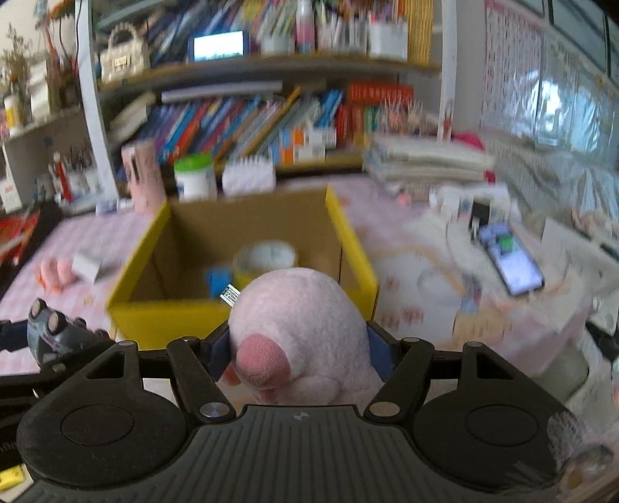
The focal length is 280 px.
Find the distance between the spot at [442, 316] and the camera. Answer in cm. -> around 34.2 cm
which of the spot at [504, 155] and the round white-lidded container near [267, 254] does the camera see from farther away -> the spot at [504, 155]
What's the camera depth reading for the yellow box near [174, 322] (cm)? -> around 22.2 cm
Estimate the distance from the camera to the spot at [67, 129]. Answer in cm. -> around 70.6 cm
